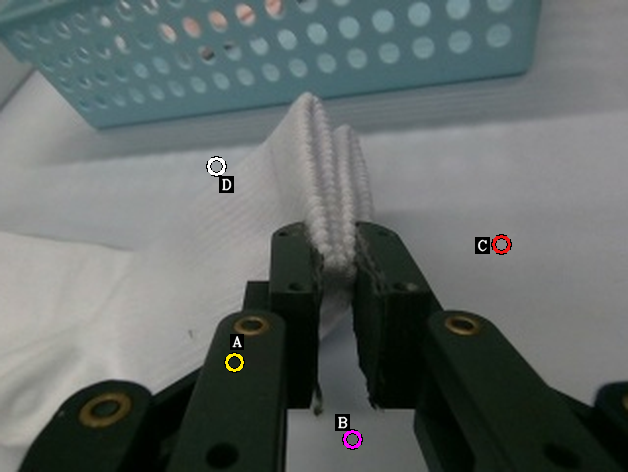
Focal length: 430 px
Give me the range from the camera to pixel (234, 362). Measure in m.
0.062

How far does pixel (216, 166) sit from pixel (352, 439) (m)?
0.149

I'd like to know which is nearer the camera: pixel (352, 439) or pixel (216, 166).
pixel (352, 439)

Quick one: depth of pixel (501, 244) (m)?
0.145

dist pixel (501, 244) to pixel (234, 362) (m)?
0.113

